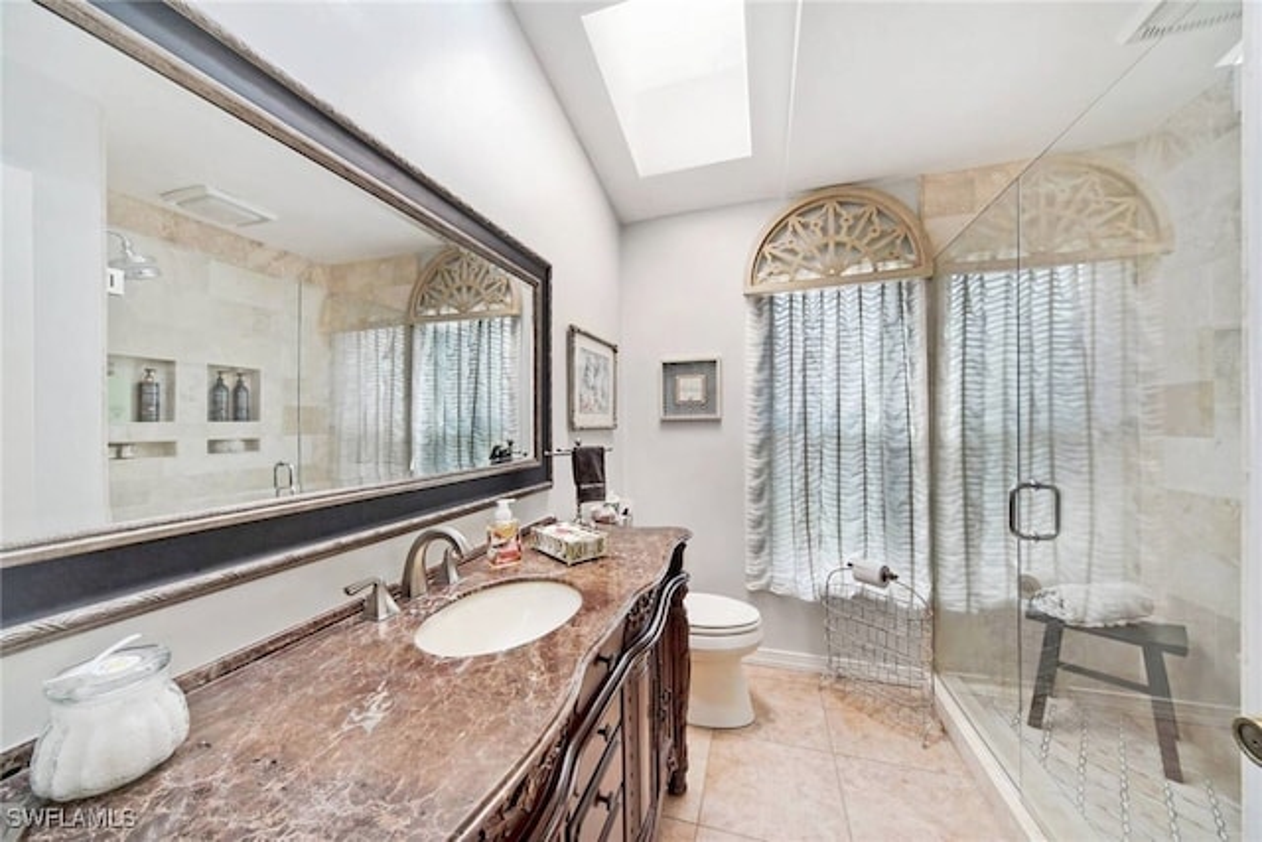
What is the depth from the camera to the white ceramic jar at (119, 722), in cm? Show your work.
Edges: (41, 730), (190, 730)
Real size parallel to the image plane ≈ 14.7 cm
Size in pixels = 190 − 41 = 149 px
Focal length ≈ 460 px
Depth = focal length × real size / size in pixels = 460 × 14.7 / 149 = 45.4 cm
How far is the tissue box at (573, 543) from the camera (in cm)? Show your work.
Edges: (530, 538), (606, 550)
Real size parallel to the image plane ≈ 21.4 cm
Size in pixels = √((606 − 530)² + (550 − 538)²) = 77 px
Depth = focal length × real size / size in pixels = 460 × 21.4 / 77 = 127.8 cm
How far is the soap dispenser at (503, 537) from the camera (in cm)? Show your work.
Edges: (504, 498), (503, 567)
Real size parallel to the image plane ≈ 18.5 cm
Size in pixels = √((504 − 503)² + (567 − 498)²) = 69 px
Depth = focal length × real size / size in pixels = 460 × 18.5 / 69 = 123.3 cm
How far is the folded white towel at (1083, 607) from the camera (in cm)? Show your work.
Edges: (1027, 604), (1154, 604)
Real size parallel to the image plane ≈ 40.7 cm
Size in pixels = 1154 − 1027 = 127 px
Depth = focal length × real size / size in pixels = 460 × 40.7 / 127 = 147.4 cm
